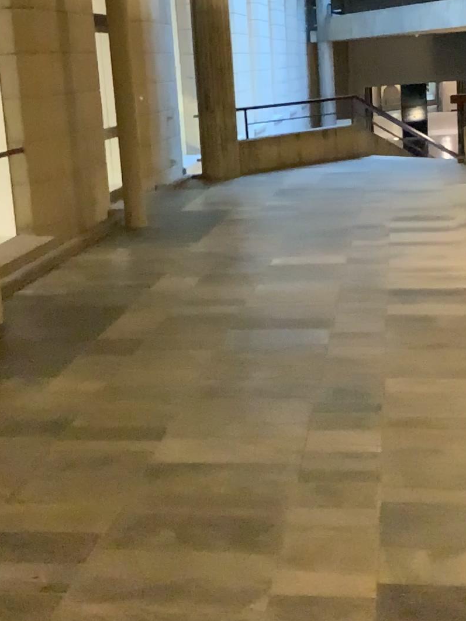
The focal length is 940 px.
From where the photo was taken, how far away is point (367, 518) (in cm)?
317

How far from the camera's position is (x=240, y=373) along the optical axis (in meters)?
4.67

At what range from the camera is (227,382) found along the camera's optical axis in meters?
4.56

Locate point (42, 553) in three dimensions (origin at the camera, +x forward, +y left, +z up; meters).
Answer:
(3.11, 0.61, -0.77)

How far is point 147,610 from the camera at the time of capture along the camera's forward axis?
276 cm

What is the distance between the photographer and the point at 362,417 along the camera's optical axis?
13.1ft

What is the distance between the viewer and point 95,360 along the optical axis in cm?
503

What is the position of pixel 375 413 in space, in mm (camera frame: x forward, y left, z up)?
(4045, -607, -432)

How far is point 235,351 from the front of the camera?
500 centimetres

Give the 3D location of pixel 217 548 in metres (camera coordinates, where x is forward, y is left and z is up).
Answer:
(3.05, 0.05, -0.75)

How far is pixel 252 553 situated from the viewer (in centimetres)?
301

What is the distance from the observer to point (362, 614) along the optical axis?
2656mm
